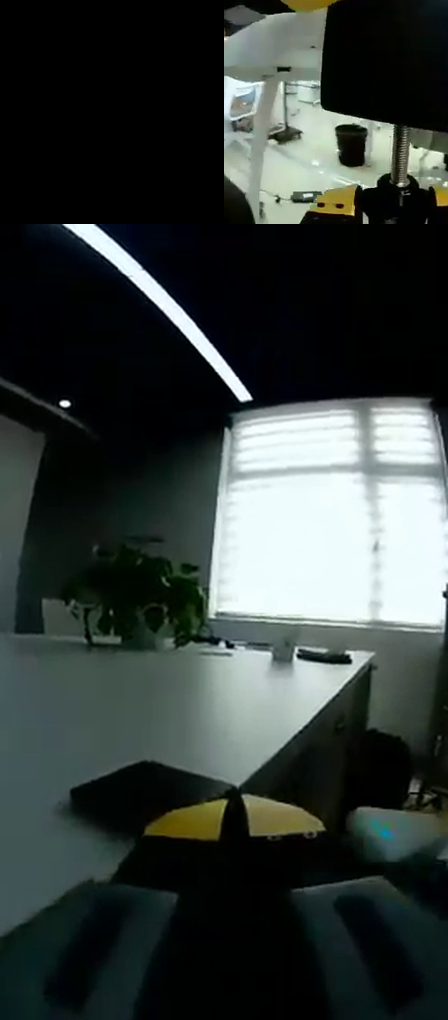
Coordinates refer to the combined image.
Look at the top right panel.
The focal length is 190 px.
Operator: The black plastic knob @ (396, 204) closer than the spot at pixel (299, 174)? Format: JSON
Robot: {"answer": true}
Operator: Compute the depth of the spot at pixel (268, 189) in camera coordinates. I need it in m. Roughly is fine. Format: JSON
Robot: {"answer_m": 1.13}
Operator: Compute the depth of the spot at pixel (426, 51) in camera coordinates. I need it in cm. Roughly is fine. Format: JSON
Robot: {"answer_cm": 5}
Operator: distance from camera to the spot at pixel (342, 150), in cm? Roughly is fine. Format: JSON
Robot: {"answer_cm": 149}
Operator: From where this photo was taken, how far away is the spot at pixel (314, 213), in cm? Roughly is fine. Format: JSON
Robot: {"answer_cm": 8}
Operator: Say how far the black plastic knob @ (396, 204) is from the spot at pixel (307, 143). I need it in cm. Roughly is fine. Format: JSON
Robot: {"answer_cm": 195}
